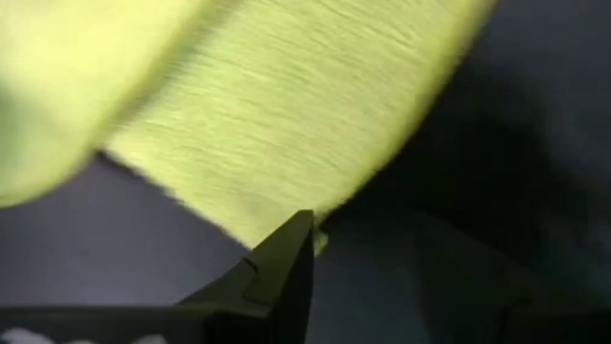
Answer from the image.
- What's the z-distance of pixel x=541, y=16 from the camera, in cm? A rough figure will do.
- 9 cm.
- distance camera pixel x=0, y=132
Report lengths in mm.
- 159 mm.
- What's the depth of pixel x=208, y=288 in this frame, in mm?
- 65 mm.
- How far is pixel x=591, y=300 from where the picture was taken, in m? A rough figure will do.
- 0.10 m.
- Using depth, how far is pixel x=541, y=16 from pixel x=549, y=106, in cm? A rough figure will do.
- 2 cm.
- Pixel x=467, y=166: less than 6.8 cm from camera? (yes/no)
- No.
